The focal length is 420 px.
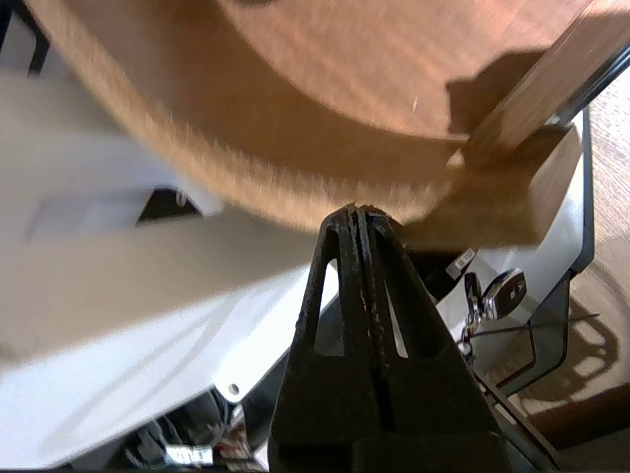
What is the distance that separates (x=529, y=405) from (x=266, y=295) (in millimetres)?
771

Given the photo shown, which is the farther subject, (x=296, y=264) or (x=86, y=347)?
(x=296, y=264)

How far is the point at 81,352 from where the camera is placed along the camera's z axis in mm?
128

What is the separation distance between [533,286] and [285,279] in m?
0.36

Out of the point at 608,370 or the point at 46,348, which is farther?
the point at 608,370

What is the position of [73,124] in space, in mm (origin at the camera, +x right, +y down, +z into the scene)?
(-128, -59, 221)

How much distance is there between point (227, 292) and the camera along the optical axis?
0.18 m

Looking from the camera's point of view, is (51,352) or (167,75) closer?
(51,352)

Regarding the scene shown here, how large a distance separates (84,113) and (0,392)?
16.6cm

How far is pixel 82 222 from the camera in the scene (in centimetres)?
26.5

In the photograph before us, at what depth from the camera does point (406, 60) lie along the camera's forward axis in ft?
0.69

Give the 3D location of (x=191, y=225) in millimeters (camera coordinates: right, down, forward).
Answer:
(-60, -5, 203)

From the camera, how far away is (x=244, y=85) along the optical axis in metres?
0.22

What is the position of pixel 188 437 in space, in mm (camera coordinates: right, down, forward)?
(-102, 162, 337)

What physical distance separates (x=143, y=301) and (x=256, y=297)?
0.236 feet

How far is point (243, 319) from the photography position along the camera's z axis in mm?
231

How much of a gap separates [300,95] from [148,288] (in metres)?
0.13

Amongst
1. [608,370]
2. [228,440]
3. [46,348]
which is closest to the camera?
[46,348]

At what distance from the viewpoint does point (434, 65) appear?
0.21 meters

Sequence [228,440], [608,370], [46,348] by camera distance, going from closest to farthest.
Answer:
[46,348]
[228,440]
[608,370]

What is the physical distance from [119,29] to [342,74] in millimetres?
111

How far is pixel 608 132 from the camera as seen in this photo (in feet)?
1.96

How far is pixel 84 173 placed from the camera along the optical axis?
24.2cm
